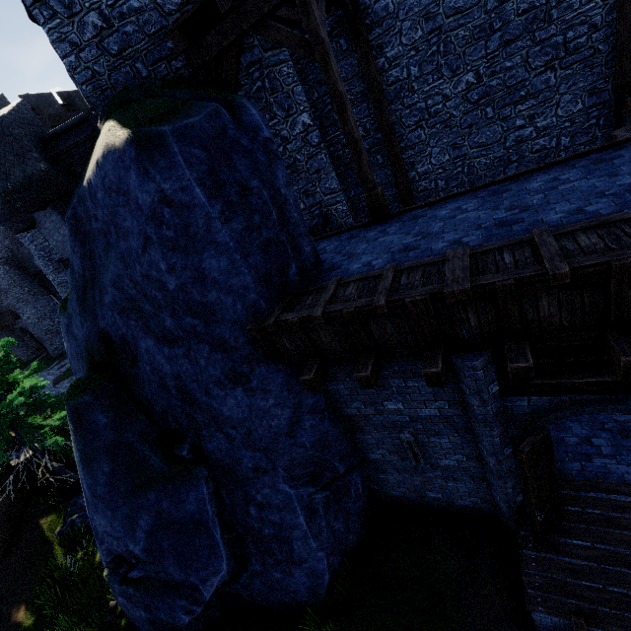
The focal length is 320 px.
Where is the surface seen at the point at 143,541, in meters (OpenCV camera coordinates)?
(-3.64, 4.79, 6.68)

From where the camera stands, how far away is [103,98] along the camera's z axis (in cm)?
778

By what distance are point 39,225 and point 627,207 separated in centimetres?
1422

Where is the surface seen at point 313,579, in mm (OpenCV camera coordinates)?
(-53, 5630, 6734)

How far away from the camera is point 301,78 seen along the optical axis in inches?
361

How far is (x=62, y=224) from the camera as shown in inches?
348

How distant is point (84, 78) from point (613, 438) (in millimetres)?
14151

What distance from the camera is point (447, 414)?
17.5 feet

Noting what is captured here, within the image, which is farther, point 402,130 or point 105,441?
point 402,130

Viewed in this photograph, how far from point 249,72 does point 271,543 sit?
11053 millimetres

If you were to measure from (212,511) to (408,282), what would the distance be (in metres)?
6.13

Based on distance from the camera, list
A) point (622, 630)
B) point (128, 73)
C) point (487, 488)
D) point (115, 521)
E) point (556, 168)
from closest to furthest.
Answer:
point (622, 630) < point (556, 168) < point (487, 488) < point (115, 521) < point (128, 73)

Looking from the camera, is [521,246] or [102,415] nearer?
[521,246]

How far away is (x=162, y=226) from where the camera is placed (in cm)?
576

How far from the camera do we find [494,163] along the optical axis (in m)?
8.82

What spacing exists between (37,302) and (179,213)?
3969 centimetres

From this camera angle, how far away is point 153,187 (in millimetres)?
5625

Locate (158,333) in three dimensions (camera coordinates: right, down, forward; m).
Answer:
(-3.20, 0.37, 6.41)

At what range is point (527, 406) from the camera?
4.64 metres

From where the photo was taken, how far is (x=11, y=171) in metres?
7.55

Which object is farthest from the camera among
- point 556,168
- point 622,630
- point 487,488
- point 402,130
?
point 402,130

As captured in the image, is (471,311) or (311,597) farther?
(311,597)

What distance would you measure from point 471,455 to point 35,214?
1339cm
